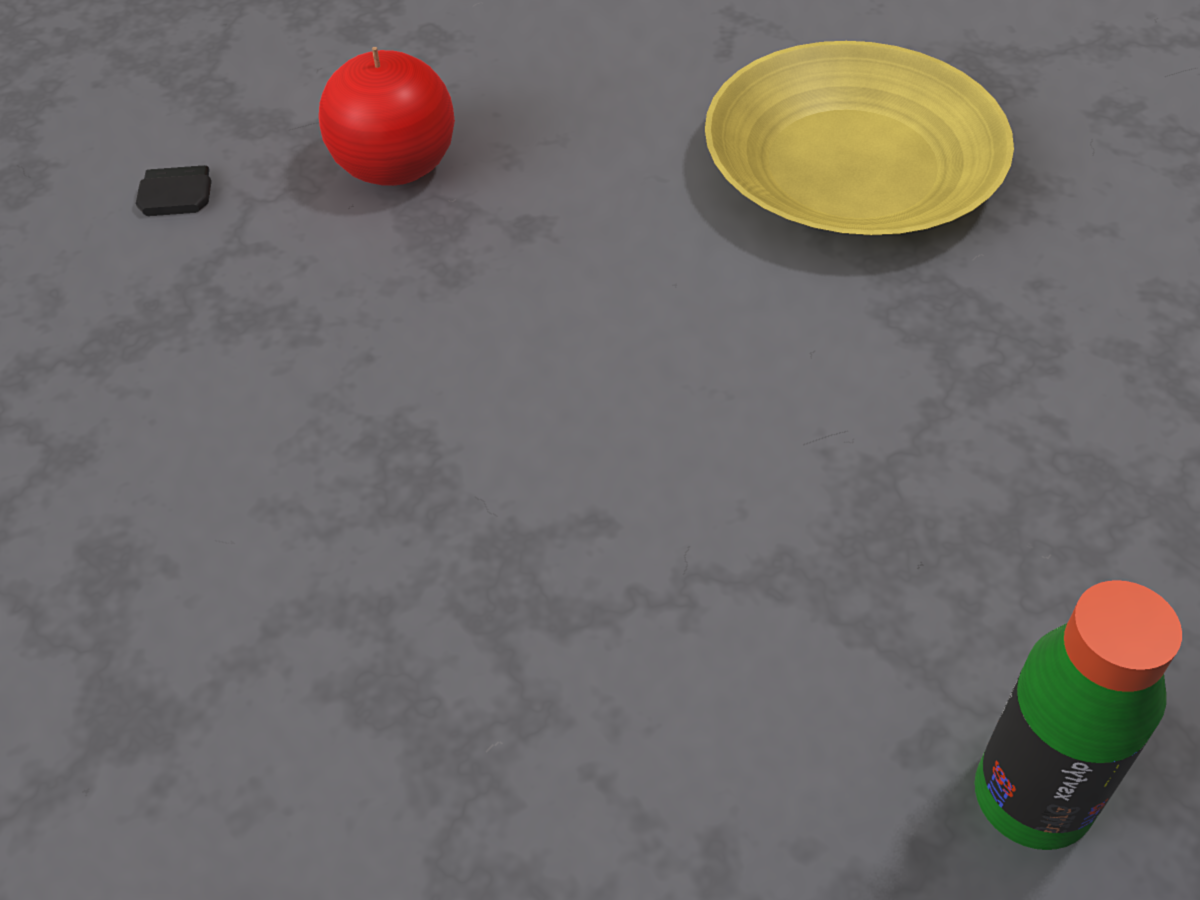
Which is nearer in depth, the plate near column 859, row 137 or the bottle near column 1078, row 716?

The bottle, by the look of it.

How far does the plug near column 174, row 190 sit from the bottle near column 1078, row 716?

approx 50.6 cm

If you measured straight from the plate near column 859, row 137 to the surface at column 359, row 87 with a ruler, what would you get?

26.0 cm

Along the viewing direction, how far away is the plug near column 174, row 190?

Roughly 68.3 cm from the viewpoint.

